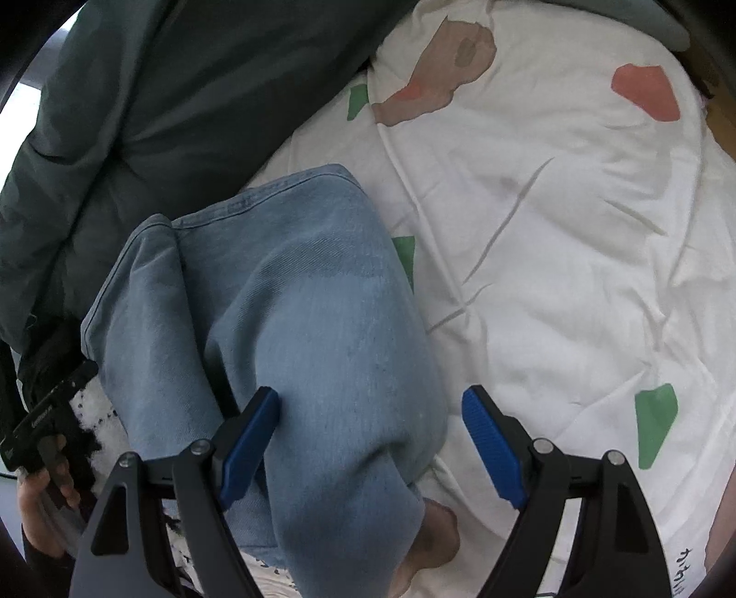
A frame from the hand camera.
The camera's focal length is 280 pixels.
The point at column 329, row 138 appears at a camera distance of 240 mm.
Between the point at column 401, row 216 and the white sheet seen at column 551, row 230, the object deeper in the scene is the point at column 401, row 216.
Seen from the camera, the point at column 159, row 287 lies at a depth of 167 mm.
